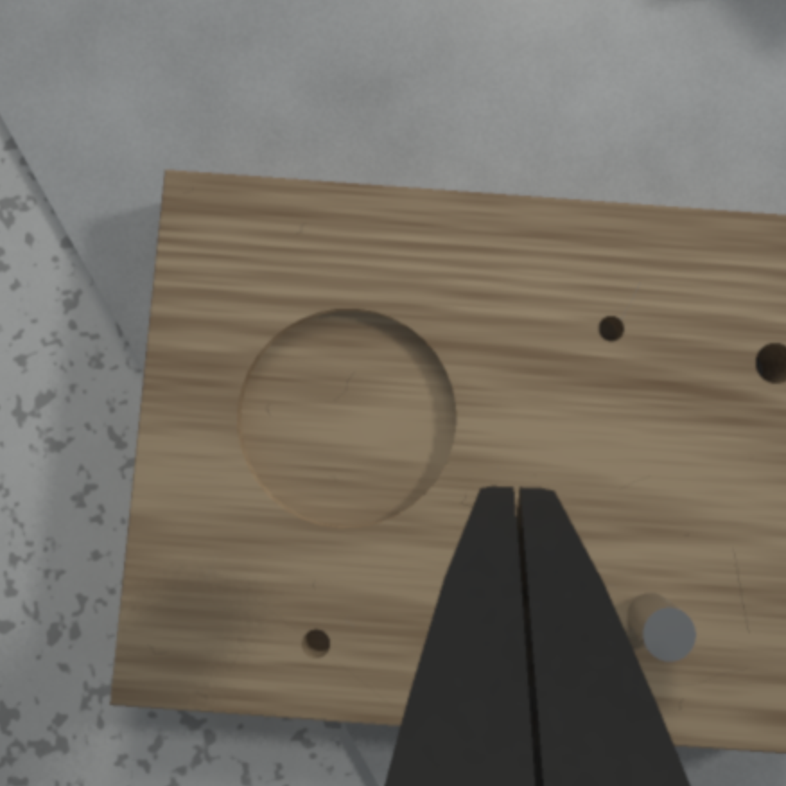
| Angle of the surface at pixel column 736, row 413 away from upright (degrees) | 90 |
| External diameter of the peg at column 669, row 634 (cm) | 1 |
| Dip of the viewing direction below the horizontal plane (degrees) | 85 |
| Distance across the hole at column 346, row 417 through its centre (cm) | 4 |
